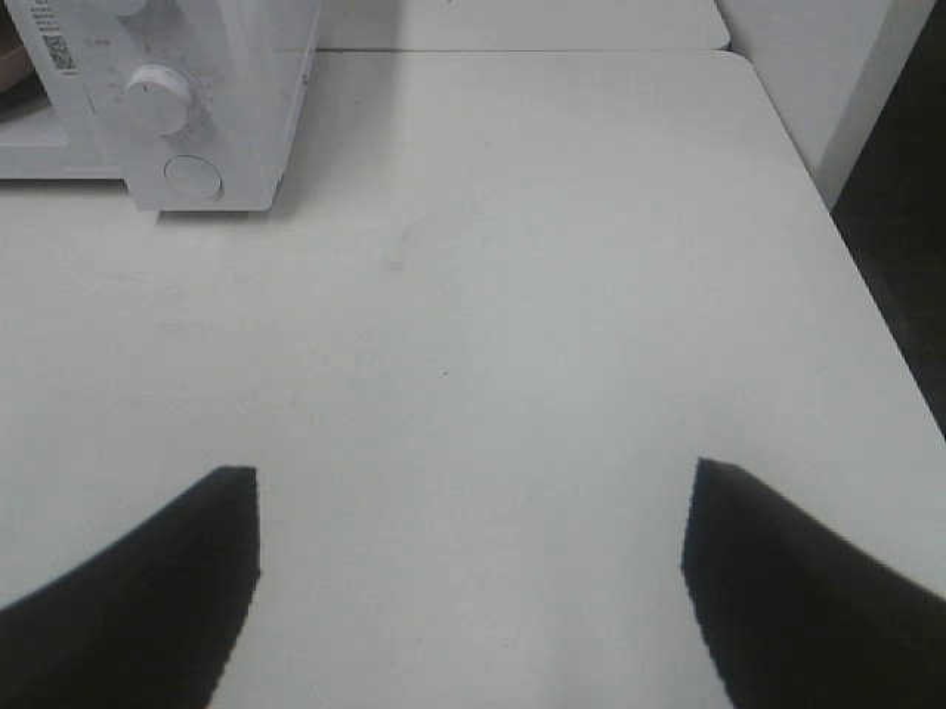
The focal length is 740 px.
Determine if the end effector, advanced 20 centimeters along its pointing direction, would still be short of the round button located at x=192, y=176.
Yes
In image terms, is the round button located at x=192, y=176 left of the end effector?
Yes
